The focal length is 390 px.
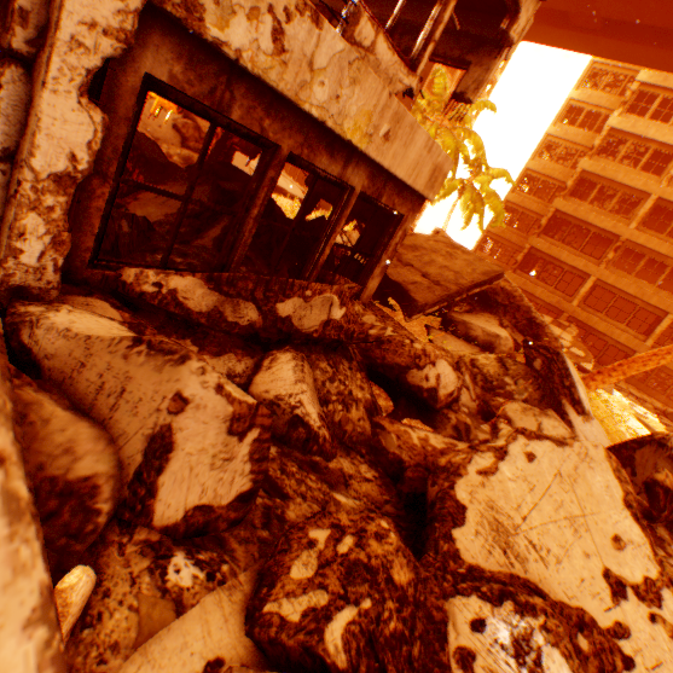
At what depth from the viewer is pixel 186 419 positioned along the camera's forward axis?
2.19 m

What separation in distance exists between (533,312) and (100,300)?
10.9 metres

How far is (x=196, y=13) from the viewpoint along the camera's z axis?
8.09 feet

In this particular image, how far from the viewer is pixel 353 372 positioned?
13.9ft

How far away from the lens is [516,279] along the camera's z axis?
29.4 m

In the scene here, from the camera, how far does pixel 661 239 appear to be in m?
24.7

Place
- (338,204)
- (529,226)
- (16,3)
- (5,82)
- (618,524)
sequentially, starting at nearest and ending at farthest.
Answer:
(16,3) → (5,82) → (618,524) → (338,204) → (529,226)

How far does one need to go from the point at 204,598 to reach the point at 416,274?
763 cm

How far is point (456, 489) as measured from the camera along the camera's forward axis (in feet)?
9.65

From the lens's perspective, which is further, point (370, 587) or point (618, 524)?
point (618, 524)

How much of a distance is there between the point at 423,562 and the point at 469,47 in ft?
24.4

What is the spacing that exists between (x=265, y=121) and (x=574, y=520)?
163 inches

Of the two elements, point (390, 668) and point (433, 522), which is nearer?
point (390, 668)

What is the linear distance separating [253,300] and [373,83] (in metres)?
2.56

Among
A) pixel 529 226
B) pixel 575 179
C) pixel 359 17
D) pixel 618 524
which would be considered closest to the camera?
pixel 618 524

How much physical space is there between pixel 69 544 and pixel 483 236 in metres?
38.2

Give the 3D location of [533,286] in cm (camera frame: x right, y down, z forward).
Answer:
(1472, -377, 2877)

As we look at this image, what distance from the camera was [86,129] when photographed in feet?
7.77

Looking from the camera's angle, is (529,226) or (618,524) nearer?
(618,524)

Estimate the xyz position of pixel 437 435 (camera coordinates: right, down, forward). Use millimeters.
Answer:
(1133, 1094, 4371)

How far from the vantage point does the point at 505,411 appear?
586cm

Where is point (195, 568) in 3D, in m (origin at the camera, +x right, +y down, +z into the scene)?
(-0.84, 1.37, 2.36)

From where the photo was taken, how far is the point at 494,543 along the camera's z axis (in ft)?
8.92
